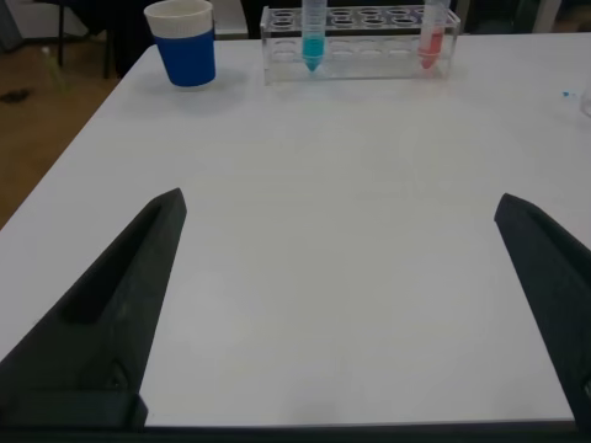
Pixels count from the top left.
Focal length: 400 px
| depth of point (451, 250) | 30 centimeters |
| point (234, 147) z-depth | 41 centimeters |
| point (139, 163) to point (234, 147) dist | 9 centimeters |
